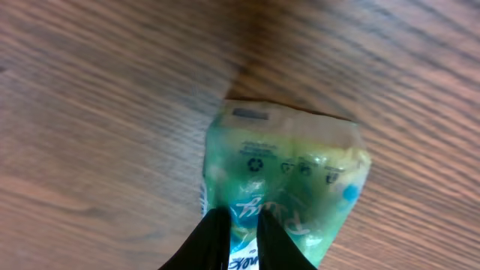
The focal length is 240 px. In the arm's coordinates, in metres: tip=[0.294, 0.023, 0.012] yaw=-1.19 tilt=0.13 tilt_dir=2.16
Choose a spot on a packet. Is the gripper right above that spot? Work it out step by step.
Packet: pixel (289, 176)
Where the gripper would land: (238, 221)
Error right in the image ≈ 0.018 m
Error up in the image ≈ 0.020 m
Image right, in the arm's axes = (cos(yaw), sin(yaw)) = (cos(-1.19), sin(-1.19)) = (0.372, -0.928)
Image up, in the arm's axes = (-sin(yaw), cos(yaw)) = (0.928, 0.372)
Move = error right × image right + error up × image up = 0.018 × (0.372, -0.928) + 0.020 × (0.928, 0.372) = (0.025, -0.009) m
Target = tip + move = (0.294, 0.023) + (0.025, -0.009) = (0.319, 0.014) m
Distance to move = √(0.025² + (-0.009)²) = 0.027 m
Lined up (within 0.02 m)? 0.027 ≥ 0.02, so no
